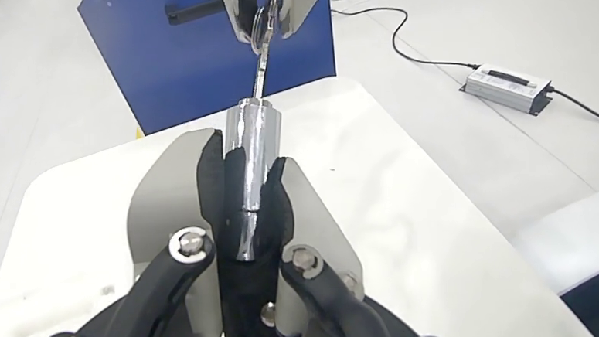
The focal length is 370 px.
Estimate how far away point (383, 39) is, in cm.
190.9
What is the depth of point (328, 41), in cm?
68.3
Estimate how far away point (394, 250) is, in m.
0.391
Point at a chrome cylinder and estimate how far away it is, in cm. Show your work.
Location: (254, 120)
Opposite edges: (251, 260), (253, 98)
Size in the image = √((253 − 251)² + (260 − 98)²) = 162 px
True size ≈ 5.4 cm
Distance from the camera = focal length × true size / size in the image = 370 × 5.4 / 162 = 12.3 cm
